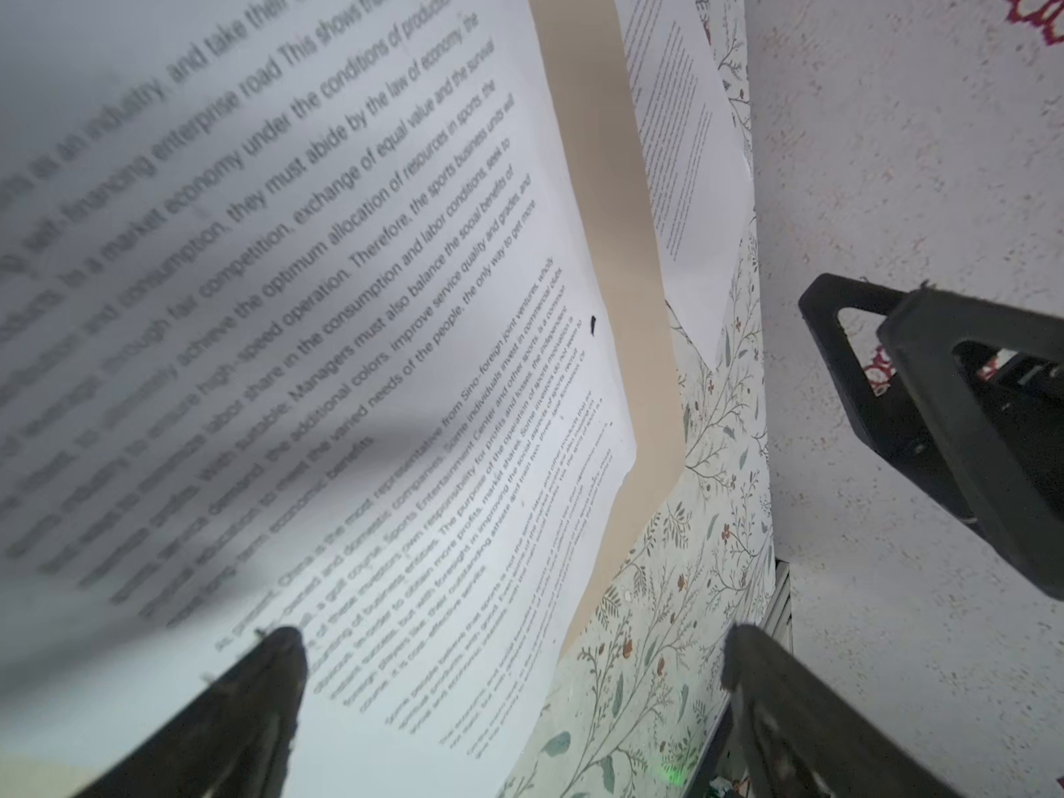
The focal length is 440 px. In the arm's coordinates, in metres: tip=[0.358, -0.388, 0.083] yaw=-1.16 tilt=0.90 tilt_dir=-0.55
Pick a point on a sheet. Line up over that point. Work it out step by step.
Sheet: at (162, 458)
Going straight down, the gripper lands at: (357, 566)
Offset right in the picture ≈ -0.049 m
Offset up in the picture ≈ 0.038 m
Picture right, in the arm's axes = (cos(yaw), sin(yaw)) = (cos(-1.16), sin(-1.16)) = (0.399, -0.917)
Picture up, in the arm's axes = (-sin(yaw), cos(yaw)) = (0.917, 0.399)
Move = offset right × picture right + offset up × picture up = -0.049 × (0.399, -0.917) + 0.038 × (0.917, 0.399) = (0.015, 0.060) m
New position = tip + move = (0.358, -0.388) + (0.015, 0.060) = (0.373, -0.328) m
Distance to move = √(0.015² + 0.060²) = 0.062 m
Lined up to begin with (within 0.02 m)? 0.062 ≥ 0.02, so no
